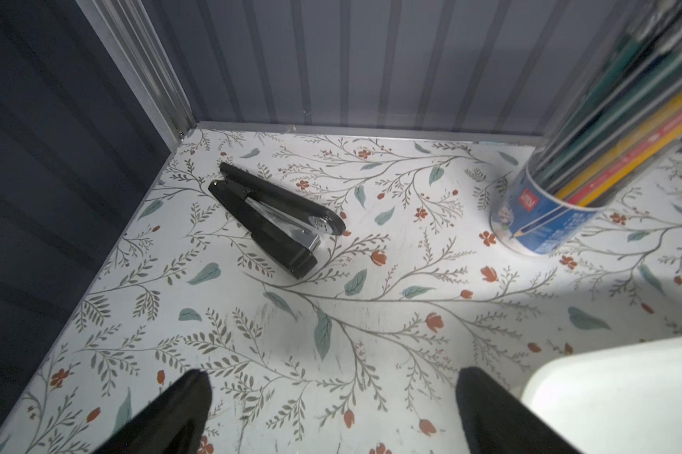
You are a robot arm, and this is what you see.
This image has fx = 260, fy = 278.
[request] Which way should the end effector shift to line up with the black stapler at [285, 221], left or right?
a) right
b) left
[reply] b
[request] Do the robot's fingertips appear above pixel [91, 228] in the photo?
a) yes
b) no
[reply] b
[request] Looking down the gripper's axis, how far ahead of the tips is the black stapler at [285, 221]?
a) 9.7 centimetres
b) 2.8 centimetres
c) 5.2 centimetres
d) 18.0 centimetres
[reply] d
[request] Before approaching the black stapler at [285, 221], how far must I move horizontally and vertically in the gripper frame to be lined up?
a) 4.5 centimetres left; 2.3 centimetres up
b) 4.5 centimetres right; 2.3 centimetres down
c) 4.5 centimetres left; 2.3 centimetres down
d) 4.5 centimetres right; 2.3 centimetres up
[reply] c
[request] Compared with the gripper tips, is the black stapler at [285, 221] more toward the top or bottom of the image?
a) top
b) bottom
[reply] a
